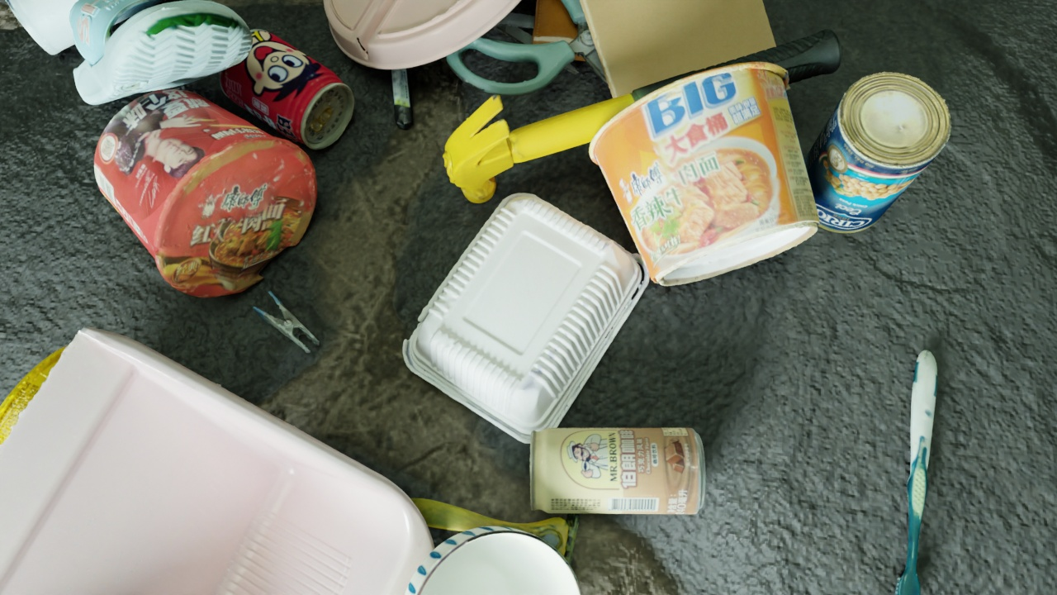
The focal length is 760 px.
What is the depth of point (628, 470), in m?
0.49
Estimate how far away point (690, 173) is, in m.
0.49
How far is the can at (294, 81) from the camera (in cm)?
63.1
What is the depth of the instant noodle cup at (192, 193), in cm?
57.6
